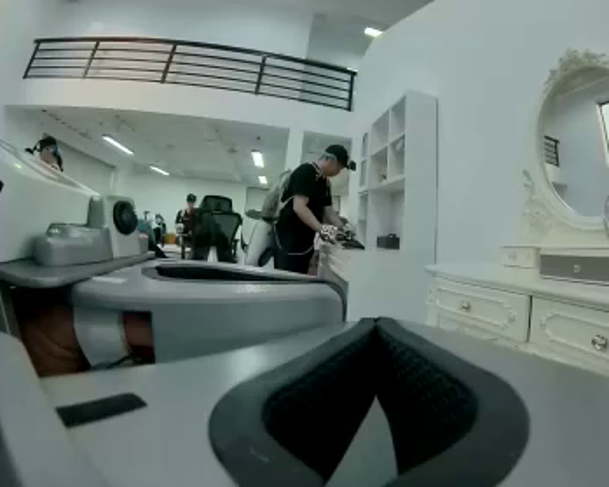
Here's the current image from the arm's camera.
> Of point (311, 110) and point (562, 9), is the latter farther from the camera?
no
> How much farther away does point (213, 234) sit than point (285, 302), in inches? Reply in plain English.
Close to 102.2 in.
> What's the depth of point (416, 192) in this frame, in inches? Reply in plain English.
About 60.5 in from the camera.
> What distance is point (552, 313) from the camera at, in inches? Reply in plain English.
Close to 17.0 in.
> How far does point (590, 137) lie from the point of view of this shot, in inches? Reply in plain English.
It's about 21.0 in away.
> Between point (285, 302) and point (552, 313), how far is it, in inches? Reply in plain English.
My estimate is 26.0 in.
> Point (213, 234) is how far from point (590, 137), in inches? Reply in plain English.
Best guess: 114.3 in.
